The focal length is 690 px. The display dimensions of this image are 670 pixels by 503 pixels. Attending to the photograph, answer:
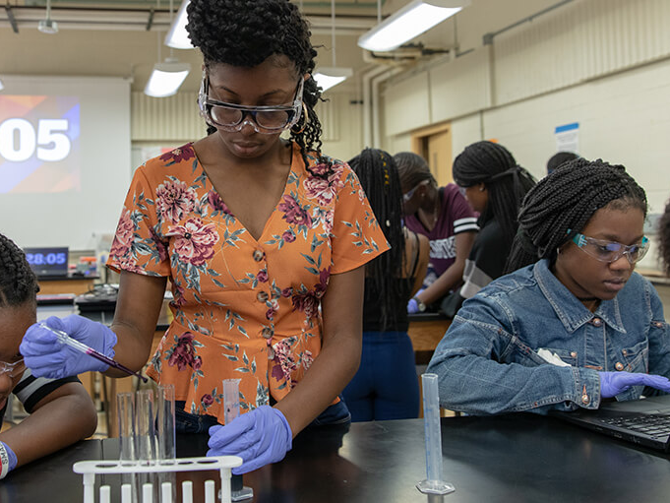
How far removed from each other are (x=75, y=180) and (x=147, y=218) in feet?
19.2

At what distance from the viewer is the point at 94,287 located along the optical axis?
3.34 m

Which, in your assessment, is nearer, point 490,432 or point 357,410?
point 490,432

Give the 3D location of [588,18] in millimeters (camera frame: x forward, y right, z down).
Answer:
(4504, 1534, -1429)

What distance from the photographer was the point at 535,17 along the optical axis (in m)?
4.96

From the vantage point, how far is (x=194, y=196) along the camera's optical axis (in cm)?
107

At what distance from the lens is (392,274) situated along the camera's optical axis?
2.14 metres

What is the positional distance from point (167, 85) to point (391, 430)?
4630 millimetres

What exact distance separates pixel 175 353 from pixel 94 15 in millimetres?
5622

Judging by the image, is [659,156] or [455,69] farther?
[455,69]

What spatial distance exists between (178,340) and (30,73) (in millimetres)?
6279

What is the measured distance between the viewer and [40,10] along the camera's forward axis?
5.88 metres

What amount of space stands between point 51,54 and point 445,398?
21.1 ft

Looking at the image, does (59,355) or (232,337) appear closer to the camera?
(59,355)

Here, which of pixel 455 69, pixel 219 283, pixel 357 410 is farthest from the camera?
pixel 455 69

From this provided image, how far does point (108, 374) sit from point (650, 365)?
1042 millimetres

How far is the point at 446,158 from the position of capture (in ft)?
21.0

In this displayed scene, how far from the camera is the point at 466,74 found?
5.83 metres

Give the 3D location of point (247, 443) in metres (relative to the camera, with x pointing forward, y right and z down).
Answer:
(0.85, -0.11, 0.24)

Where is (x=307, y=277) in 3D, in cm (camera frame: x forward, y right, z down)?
(107, -4, 4)

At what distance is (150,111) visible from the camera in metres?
6.76

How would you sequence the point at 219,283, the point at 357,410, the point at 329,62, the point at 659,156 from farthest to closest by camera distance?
the point at 329,62 > the point at 659,156 > the point at 357,410 > the point at 219,283

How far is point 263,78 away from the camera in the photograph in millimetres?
1008
